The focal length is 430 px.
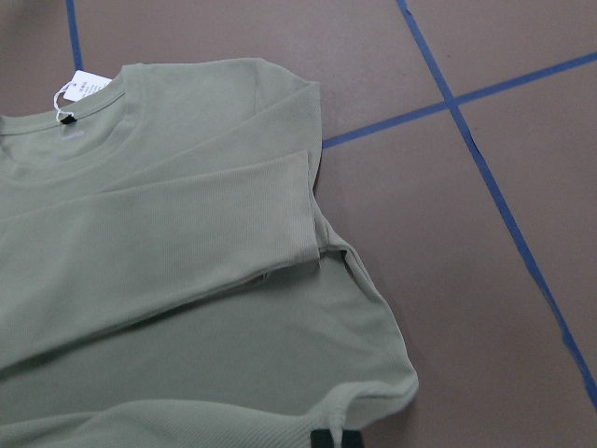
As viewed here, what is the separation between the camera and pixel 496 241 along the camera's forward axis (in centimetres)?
41.4

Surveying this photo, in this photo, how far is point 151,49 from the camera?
529 millimetres

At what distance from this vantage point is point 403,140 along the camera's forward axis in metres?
0.458

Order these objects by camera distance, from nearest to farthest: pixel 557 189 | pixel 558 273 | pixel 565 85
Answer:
pixel 558 273, pixel 557 189, pixel 565 85

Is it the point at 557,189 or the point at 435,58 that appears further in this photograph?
the point at 435,58

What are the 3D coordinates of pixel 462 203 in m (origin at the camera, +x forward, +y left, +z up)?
(0.429, -0.162, 0.020)

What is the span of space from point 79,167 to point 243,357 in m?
0.280

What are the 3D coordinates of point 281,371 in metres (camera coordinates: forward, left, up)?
(0.394, 0.017, -0.136)

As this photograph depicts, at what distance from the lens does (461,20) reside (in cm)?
49.8

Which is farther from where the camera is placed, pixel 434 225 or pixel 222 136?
pixel 222 136

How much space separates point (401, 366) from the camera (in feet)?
1.269

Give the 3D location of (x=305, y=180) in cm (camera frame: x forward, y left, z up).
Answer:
(44.6, -0.6, 4.3)

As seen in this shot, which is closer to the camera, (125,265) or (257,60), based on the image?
(125,265)

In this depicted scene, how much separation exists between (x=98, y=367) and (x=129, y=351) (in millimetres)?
32

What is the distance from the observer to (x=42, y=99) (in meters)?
0.521

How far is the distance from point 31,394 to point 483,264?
44.8 cm

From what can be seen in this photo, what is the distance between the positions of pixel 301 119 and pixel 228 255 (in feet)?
0.549

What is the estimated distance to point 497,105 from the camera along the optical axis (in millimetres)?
459

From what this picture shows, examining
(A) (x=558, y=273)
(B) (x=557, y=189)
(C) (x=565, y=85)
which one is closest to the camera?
(A) (x=558, y=273)

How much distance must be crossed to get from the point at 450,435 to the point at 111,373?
1.021ft

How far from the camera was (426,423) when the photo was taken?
0.370 meters

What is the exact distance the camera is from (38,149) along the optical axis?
0.494 m

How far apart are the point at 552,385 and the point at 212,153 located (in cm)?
39.2
